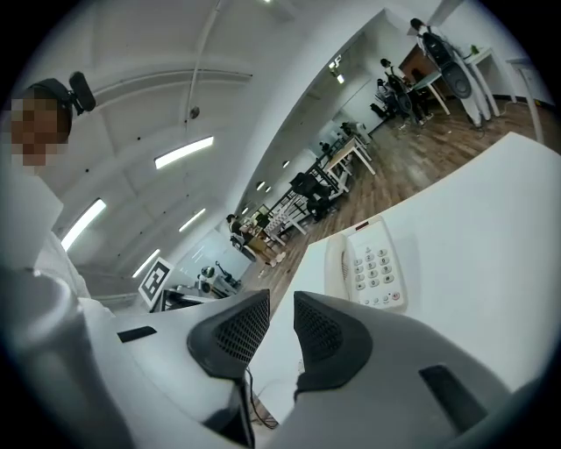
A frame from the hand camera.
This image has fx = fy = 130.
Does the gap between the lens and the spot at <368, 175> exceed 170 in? No
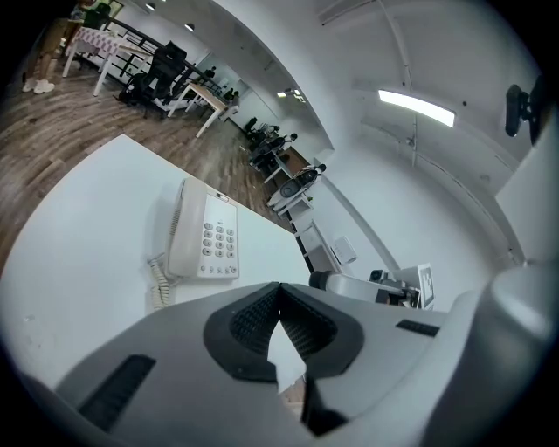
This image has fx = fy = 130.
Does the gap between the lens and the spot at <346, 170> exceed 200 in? No
